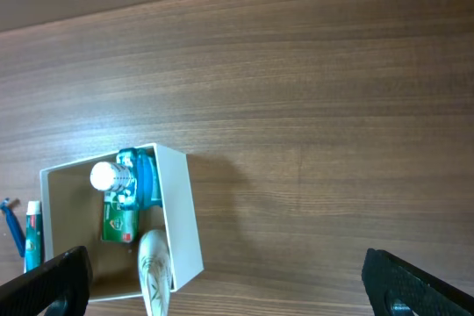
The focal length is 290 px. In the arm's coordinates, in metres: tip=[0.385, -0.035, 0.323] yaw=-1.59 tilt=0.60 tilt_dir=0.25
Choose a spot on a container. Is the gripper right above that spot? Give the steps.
Container: at (183, 219)
Going straight down, the gripper lands at: (276, 213)
Error right in the image ≈ -0.126 m
Error up in the image ≈ -0.008 m
Image right, in the arm's axes = (cos(yaw), sin(yaw)) = (cos(-1.59), sin(-1.59)) = (-0.019, -1.000)
Image up, in the arm's axes = (-sin(yaw), cos(yaw)) = (1.000, -0.019)
Move = error right × image right + error up × image up = -0.126 × (-0.019, -1.000) + (-0.008) × (1.000, -0.019) = (-0.006, 0.126) m
New position = tip + move = (0.385, -0.035) + (-0.006, 0.126) = (0.379, 0.091) m
Length of the move = √((-0.006)² + 0.126²) = 0.126 m
Lined up (within 0.02 m)? 0.126 ≥ 0.02, so no
